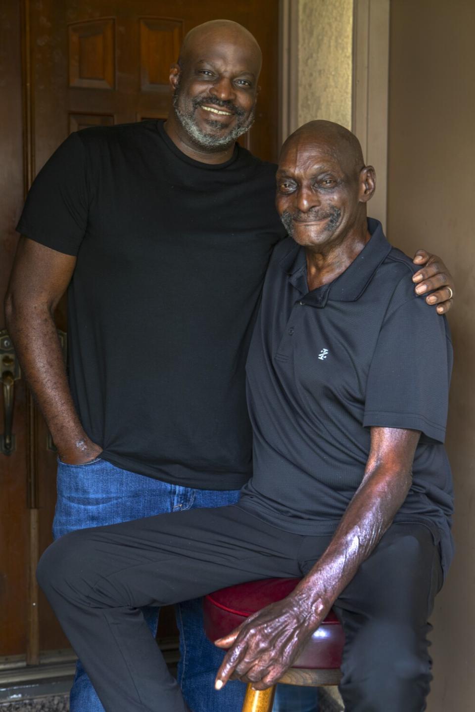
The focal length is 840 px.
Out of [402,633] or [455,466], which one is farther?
[455,466]

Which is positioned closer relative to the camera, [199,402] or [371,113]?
[199,402]

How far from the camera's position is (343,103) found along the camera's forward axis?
2672 mm

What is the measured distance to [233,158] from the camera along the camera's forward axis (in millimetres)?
2295

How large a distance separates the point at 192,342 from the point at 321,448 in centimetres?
48

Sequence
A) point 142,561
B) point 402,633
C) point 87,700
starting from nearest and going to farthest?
point 402,633 → point 142,561 → point 87,700

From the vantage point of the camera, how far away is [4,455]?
277cm

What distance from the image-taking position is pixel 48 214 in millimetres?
2078

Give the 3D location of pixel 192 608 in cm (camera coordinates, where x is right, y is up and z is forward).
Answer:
(-13, -71, 237)

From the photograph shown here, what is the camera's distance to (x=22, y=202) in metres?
2.71

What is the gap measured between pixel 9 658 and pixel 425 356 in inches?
74.9

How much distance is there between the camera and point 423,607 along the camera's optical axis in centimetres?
155

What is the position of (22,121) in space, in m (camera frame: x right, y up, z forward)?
(-0.69, 0.75, 2.69)

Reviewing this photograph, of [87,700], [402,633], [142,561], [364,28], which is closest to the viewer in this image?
[402,633]

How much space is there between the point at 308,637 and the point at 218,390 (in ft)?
2.58

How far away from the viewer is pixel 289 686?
2.64 m

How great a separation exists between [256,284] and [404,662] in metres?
1.06

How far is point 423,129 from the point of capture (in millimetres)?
2361

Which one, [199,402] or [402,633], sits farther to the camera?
[199,402]

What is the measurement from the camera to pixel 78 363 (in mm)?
2197

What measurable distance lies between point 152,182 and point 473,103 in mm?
844

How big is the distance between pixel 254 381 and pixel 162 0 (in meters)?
1.47

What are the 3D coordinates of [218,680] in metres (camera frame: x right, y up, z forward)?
(-0.03, -0.59, 1.52)
